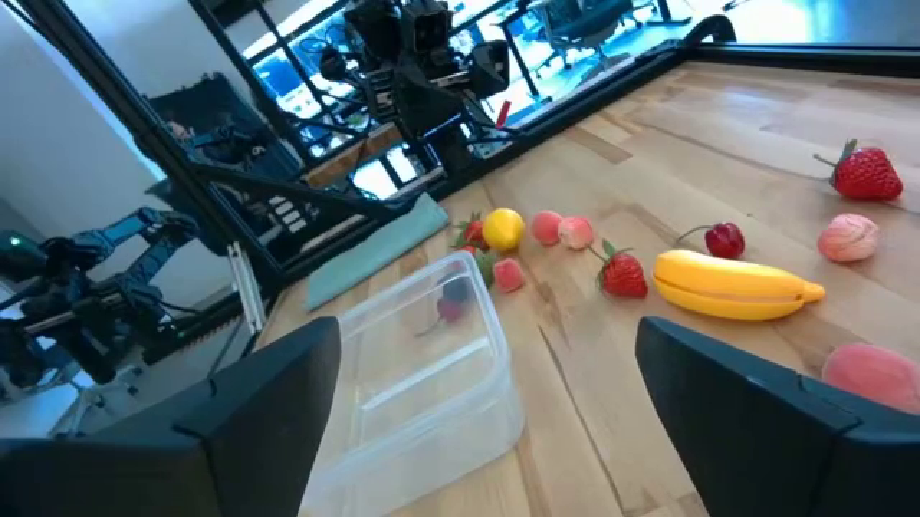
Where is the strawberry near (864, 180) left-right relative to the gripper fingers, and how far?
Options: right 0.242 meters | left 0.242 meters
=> right 0.242 meters
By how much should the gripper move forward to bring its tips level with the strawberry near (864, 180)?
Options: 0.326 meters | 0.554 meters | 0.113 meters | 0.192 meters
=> 0.192 meters
